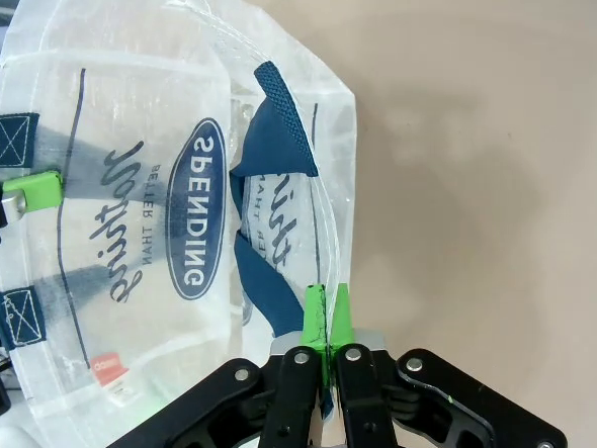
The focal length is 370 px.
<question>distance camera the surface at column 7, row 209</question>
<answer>roughly 15.2 cm</answer>
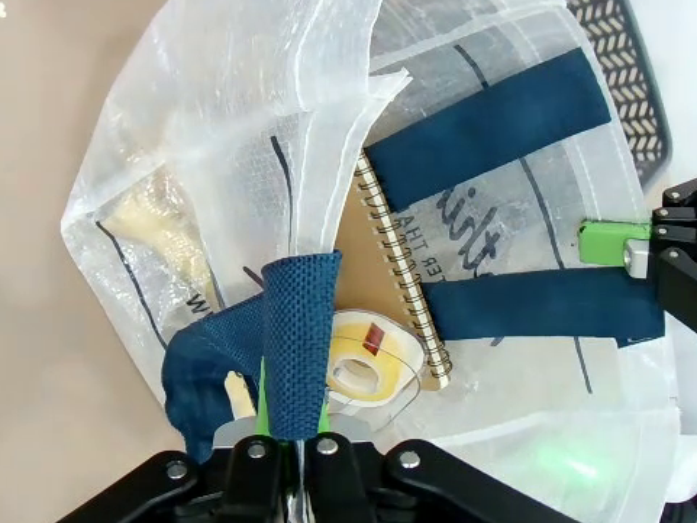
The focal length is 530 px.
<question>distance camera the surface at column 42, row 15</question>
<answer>roughly 27.6 cm</answer>
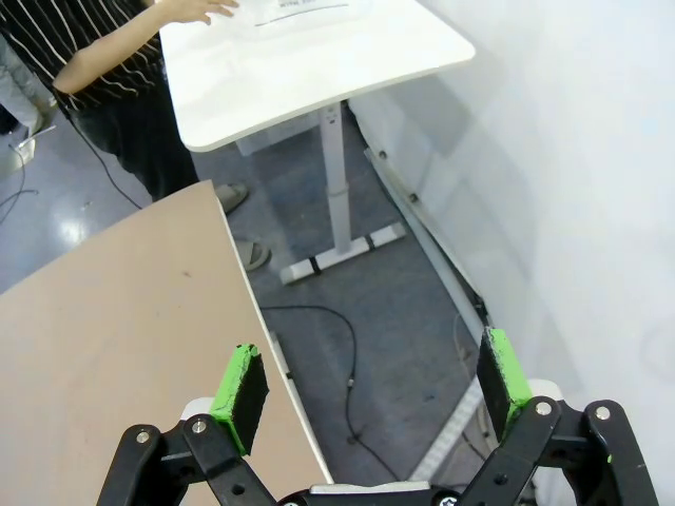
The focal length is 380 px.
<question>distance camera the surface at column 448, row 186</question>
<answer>roughly 118.8 cm</answer>
